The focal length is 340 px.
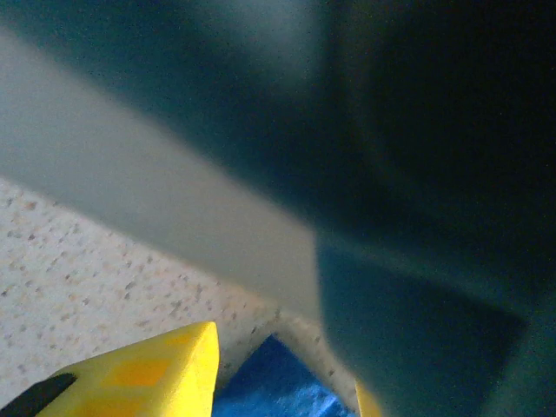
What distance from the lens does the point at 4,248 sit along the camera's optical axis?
0.140 meters

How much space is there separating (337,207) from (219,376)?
8.7 cm

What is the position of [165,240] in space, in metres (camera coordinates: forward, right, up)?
(0.137, -0.046, -0.011)

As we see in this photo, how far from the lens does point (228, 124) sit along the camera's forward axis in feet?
0.432

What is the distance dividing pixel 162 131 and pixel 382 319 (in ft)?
0.375

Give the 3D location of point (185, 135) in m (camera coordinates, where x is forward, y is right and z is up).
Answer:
(0.133, -0.037, 0.030)

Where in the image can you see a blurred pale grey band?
[174,217]

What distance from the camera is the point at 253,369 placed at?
131mm

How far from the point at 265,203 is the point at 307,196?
1.7 cm

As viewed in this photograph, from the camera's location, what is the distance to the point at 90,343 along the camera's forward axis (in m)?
0.143

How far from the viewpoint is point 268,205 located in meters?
0.134

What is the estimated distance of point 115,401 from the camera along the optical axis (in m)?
0.058

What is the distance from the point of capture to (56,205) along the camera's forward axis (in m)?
0.138

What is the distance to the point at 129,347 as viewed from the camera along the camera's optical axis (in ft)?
0.243
